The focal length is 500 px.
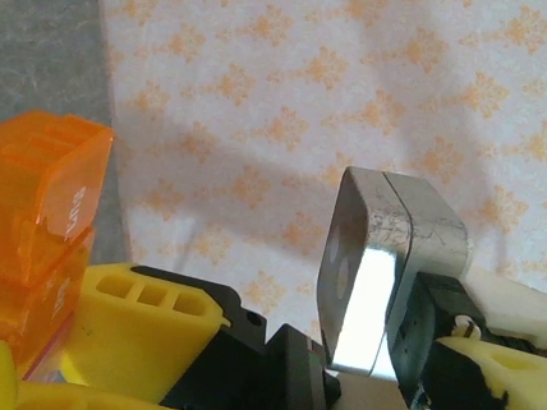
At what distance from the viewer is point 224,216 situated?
0.682 metres

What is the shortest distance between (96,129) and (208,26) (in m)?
0.613

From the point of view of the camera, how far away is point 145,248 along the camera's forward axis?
697mm

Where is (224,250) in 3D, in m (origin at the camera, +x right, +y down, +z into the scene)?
(-0.068, 0.062, 0.682)

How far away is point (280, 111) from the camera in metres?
0.670

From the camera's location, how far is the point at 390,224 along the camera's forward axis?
0.108 meters

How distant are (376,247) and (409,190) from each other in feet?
0.084

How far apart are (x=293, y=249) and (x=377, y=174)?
53.7cm

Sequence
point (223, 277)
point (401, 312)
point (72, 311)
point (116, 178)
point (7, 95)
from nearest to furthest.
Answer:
point (401, 312), point (72, 311), point (7, 95), point (116, 178), point (223, 277)

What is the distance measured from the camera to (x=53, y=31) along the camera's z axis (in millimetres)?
513

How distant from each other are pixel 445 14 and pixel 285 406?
2.038ft

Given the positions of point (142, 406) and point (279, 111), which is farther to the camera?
point (279, 111)

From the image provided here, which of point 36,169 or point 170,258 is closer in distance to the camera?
point 36,169

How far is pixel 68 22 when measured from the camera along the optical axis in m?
0.548

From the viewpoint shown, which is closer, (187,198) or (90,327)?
(90,327)

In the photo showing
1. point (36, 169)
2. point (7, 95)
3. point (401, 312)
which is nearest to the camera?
point (36, 169)

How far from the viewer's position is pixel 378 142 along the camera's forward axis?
25.76 inches

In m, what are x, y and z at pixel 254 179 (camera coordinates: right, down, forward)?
(-0.026, -0.035, 0.676)

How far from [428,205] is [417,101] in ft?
1.844

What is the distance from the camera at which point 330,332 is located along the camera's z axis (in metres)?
0.123

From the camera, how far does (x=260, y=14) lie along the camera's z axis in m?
0.671

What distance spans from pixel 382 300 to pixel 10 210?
0.079m

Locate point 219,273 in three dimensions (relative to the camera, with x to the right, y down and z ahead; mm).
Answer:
(-75, 93, 684)
